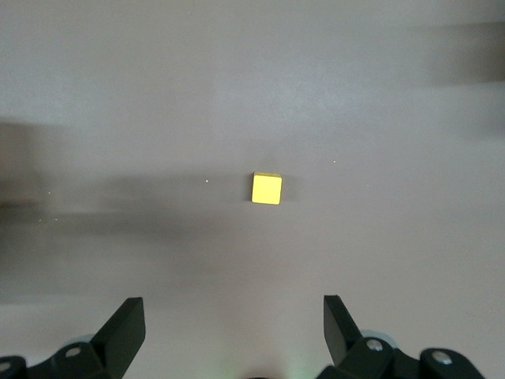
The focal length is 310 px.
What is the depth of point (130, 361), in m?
0.146
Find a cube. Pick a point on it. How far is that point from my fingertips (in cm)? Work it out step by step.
Where the fingertips would meet: pixel (234, 301), depth ~ 16.4 cm
Cube: pixel (266, 187), depth ~ 54.3 cm
Forward = object depth - fingertip depth = 54.3 - 16.4 = 37.9 cm
Right of the fingertips ~ 3.2 cm
Down from the fingertips ~ -6.5 cm
Straight-line distance = sqrt(forward**2 + right**2 + down**2) = sqrt(37.9**2 + 3.2**2 + (-6.5)**2) = 38.6 cm
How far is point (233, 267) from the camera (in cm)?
62.7
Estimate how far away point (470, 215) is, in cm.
59.9
